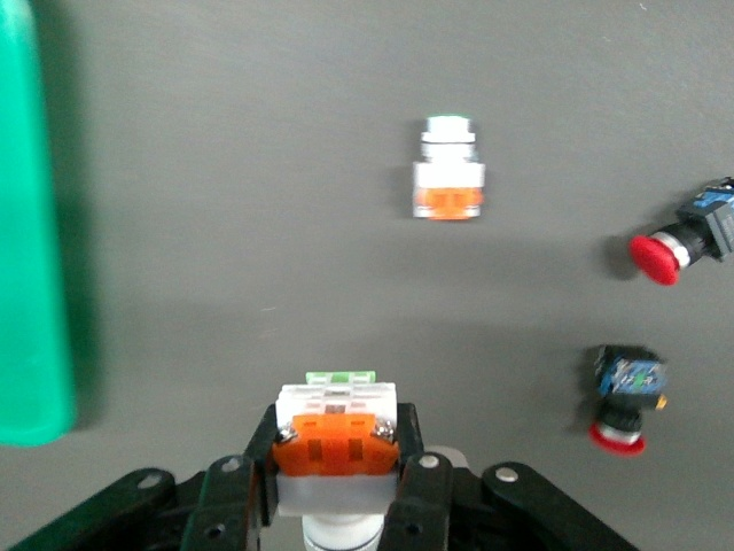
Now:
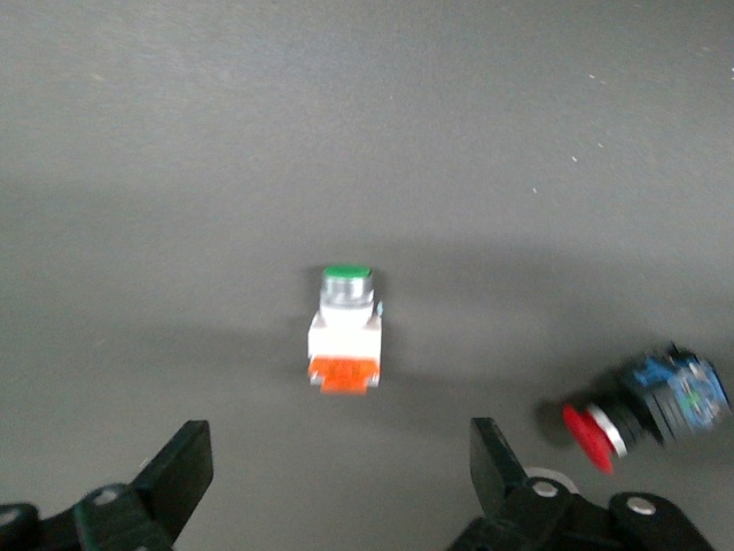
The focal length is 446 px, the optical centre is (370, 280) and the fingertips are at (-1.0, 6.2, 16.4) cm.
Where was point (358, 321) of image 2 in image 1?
[461, 154]
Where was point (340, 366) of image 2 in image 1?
[444, 199]
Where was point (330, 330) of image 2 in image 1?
[435, 165]
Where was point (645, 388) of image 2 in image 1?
[706, 209]
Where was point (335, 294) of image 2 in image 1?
[438, 132]
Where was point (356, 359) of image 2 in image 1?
[458, 191]
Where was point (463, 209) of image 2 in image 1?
[544, 60]
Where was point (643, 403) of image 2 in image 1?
[705, 223]
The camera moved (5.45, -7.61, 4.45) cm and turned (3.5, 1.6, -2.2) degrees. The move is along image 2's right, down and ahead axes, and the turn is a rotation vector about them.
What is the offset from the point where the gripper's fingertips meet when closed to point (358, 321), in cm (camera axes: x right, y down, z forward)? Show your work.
In image 1: (461, 154)
Lens distortion: small
Corrected for the turn = (461, 154) rotated by (-3.5, -1.6, 2.2) degrees = (451, 187)
Disparity in y = 187 - 321 = -134 px
Pixels from centre = 187 - 280 = -93 px
Depth = (focal length * move down - pixels from centre * move ahead) / disparity = (446 * (-7.61) - (-93) * 4.45) / (-134) = (-3394.06 - (-413.85)) / (-134) = -2980.21 / (-134) = 22.2 cm
Right of the camera = (x - centre x) * depth / focal length = (358 - 370) * 22.2 / 446 = -0.6 cm
Down from the camera = (y - centre y) * depth / focal length = (321 - 280) * 22.2 / 446 = 2.0 cm
From the fingertips = (right, down, depth) - fingertips = (-0.6, 2.0, 22.2) - (-1.0, 6.2, 16.4) = (0.4, -4.2, 5.8) cm
Between the fingers? no
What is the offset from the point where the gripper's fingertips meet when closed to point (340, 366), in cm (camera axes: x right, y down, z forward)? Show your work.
In image 1: (444, 199)
Lens distortion: small
Corrected for the turn = (444, 199) rotated by (-3.5, -1.6, 2.2) degrees = (433, 230)
Disparity in y = 230 - 366 = -136 px
Pixels from centre = 230 - 280 = -50 px
Depth = (focal length * move down - pixels from centre * move ahead) / disparity = (446 * (-7.61) - (-50) * 4.45) / (-136) = (-3394.06 - (-222.5)) / (-136) = -3171.56 / (-136) = 23.3 cm
Right of the camera = (x - centre x) * depth / focal length = (340 - 370) * 23.3 / 446 = -1.6 cm
Down from the camera = (y - centre y) * depth / focal length = (366 - 280) * 23.3 / 446 = 4.5 cm
From the fingertips = (right, down, depth) - fingertips = (-1.6, 4.5, 23.3) - (-1.0, 6.2, 16.4) = (-0.6, -1.7, 6.9) cm
Between the fingers? no
